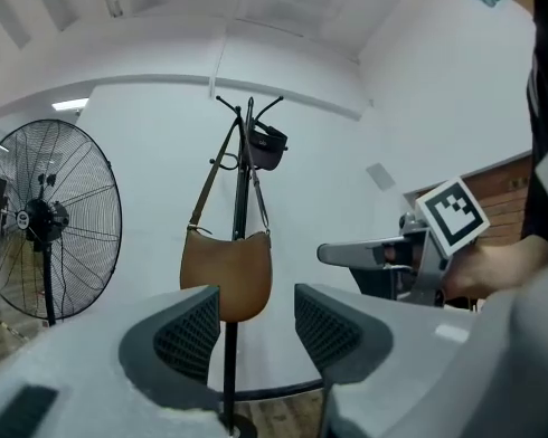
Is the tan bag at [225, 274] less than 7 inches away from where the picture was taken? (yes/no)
no
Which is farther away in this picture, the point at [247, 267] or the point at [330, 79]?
the point at [330, 79]
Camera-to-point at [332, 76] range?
50.4 inches
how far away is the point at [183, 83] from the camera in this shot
36.3 inches
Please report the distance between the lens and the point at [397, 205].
46.3 inches
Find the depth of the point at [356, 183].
47.1 inches
